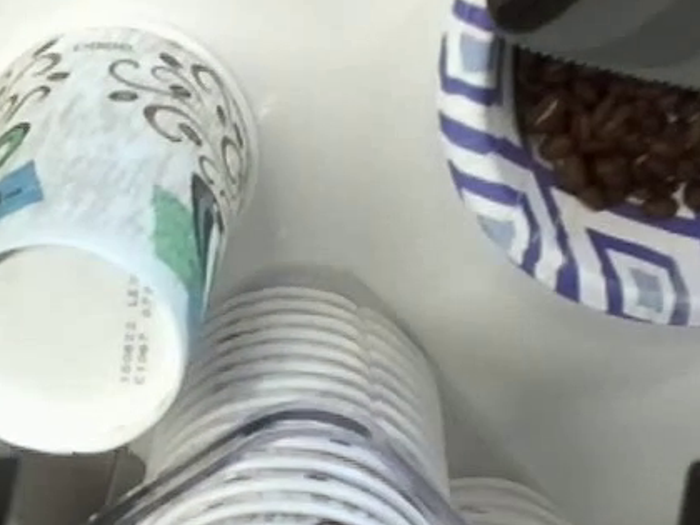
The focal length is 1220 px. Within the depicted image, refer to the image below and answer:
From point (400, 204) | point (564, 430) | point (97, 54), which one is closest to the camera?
point (97, 54)

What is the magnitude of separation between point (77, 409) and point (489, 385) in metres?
0.171

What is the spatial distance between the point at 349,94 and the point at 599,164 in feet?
0.240

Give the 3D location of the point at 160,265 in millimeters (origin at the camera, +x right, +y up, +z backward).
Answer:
(-43, -1, -277)

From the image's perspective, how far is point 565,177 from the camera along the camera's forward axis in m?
0.370

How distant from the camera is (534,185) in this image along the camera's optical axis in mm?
363

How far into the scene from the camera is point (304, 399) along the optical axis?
0.339m

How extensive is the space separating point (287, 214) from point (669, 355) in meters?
0.133

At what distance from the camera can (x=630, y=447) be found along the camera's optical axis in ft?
1.439

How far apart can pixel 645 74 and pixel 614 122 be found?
0.036 metres

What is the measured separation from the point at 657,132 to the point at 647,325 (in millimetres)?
70

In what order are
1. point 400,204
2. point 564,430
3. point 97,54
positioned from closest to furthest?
point 97,54 → point 400,204 → point 564,430

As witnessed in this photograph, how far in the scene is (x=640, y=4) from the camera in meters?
0.321

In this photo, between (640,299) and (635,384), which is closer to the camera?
(640,299)

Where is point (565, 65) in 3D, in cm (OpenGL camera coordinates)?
(5.7, 5.3, -35.8)

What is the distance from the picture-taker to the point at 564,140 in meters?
0.365

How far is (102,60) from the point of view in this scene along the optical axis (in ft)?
1.111

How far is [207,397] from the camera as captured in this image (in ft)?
1.173

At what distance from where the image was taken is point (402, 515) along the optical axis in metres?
0.321

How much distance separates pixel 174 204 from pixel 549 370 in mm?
171

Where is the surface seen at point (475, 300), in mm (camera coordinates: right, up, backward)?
(39, -13, -407)

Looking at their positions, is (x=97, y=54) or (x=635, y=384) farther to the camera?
(x=635, y=384)
